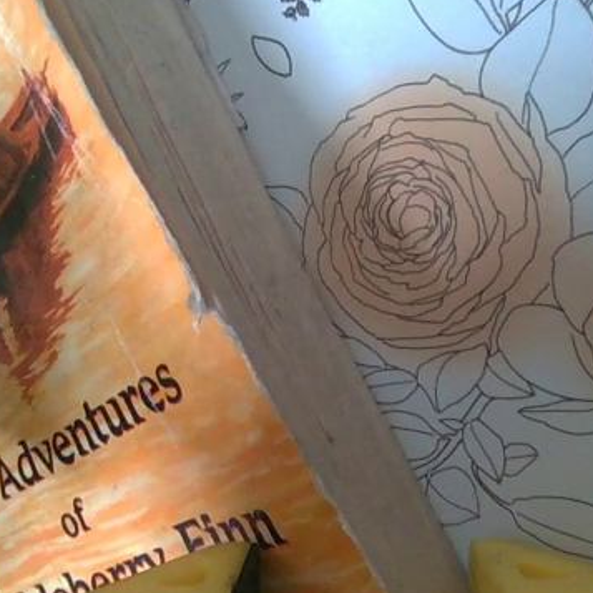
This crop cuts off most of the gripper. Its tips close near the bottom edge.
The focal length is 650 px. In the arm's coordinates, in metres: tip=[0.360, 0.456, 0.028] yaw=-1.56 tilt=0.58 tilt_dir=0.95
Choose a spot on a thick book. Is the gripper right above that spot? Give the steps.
Thick book: at (57, 397)
Spot straight below the gripper: (363, 570)
Gap right in the picture ≈ -0.047 m
Gap up in the picture ≈ 0.025 m
Picture right, in the arm's axes = (cos(yaw), sin(yaw)) = (cos(-1.56), sin(-1.56)) = (0.011, -1.000)
Picture up, in the arm's axes = (-sin(yaw), cos(yaw)) = (1.000, 0.011)
Move = gap right * picture right + gap up * picture up = -0.047 * (0.011, -1.000) + 0.025 * (1.000, 0.011) = (0.024, 0.047) m
Target = tip + move = (0.360, 0.456) + (0.024, 0.047) = (0.384, 0.503) m
Length of the move = sqrt(0.024^2 + 0.047^2) = 0.053 m
Lined up (within 0.02 m)? 0.053 >= 0.02, so no
